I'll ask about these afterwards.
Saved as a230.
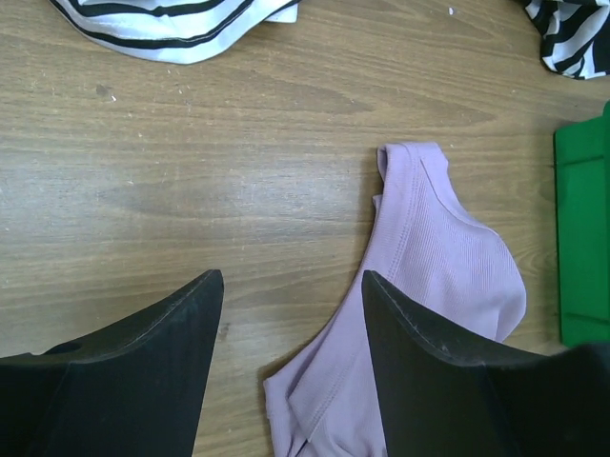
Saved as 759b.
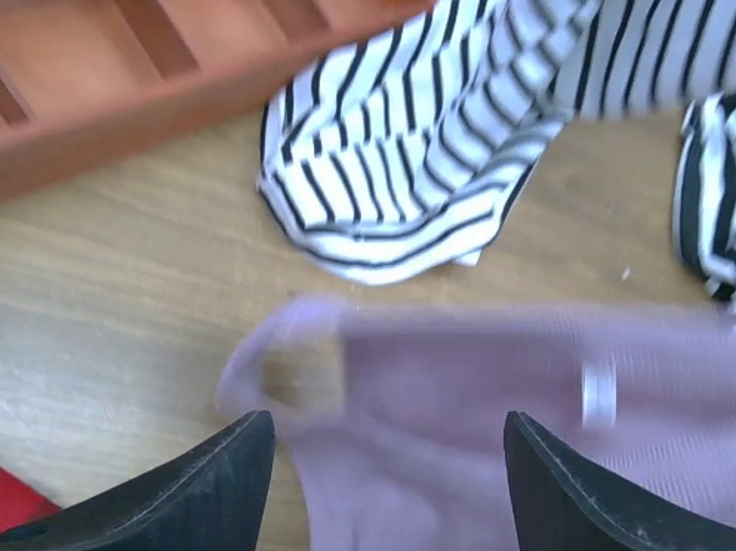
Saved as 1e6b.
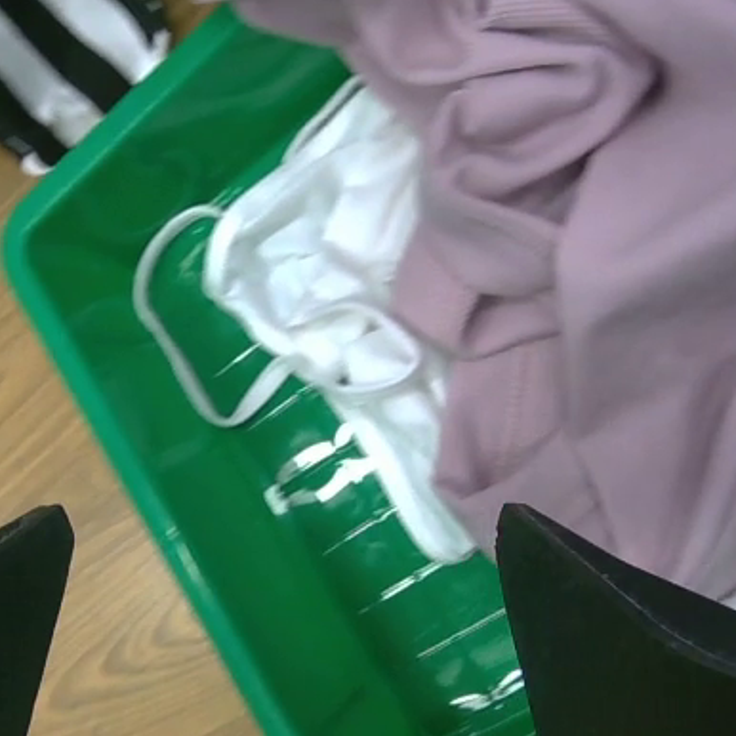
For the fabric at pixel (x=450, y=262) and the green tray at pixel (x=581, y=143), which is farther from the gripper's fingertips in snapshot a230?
the green tray
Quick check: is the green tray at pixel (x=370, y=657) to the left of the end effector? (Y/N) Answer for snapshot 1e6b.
N
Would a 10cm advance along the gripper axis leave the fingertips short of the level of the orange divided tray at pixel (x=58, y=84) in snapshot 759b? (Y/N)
Y
